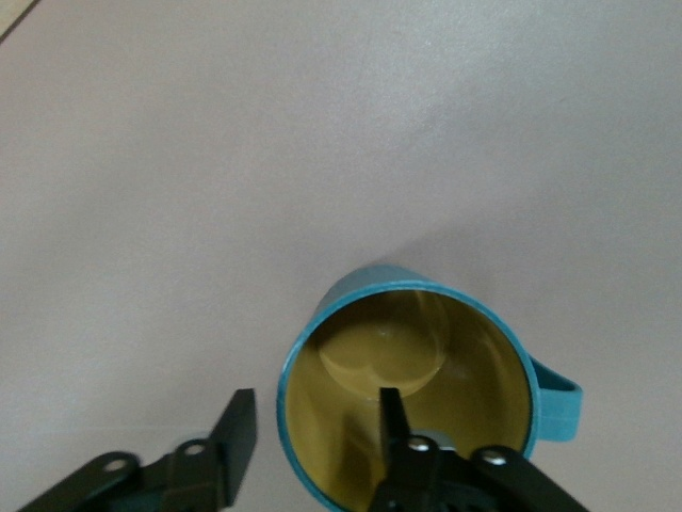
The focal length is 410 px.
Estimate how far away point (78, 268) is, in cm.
22.9
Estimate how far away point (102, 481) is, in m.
0.100
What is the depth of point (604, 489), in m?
0.230
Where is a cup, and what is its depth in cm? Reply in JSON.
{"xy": [389, 328], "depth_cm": 21.4}
